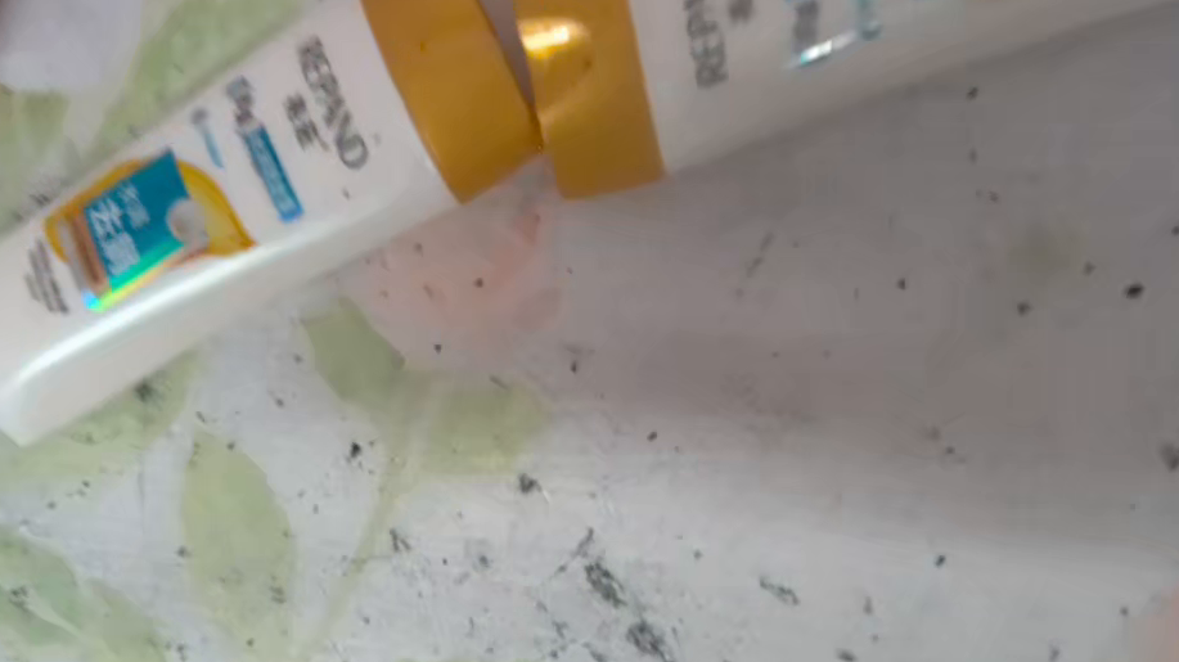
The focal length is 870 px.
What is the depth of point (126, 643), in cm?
19.6
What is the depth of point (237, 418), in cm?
18.5
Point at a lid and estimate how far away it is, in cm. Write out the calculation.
Position in the image: (431, 25)
Edges: (402, 95), (502, 46)
Apparent size = sqrt((502 - 402)**2 + (95 - 46)**2) = 111 px
Real size ~ 1.8 cm
Depth = focal length * real size / apparent size = 870 * 1.8 / 111 = 14.1 cm
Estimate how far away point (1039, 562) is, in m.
0.16
